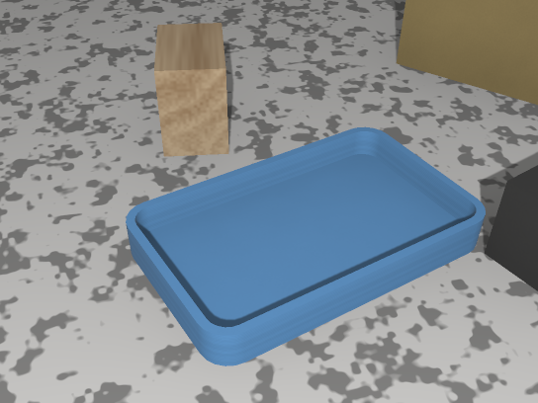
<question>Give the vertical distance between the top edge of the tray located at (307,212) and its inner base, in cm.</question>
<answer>about 1.2 cm</answer>
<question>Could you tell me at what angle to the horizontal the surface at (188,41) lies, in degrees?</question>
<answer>about 0 degrees</answer>
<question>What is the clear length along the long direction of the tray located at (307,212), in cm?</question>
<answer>about 11.6 cm</answer>
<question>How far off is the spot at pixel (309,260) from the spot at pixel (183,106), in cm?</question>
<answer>about 9.4 cm</answer>
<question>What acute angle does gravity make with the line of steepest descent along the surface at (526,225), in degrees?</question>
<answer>about 0 degrees</answer>
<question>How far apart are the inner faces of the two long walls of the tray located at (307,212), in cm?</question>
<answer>about 7.0 cm</answer>
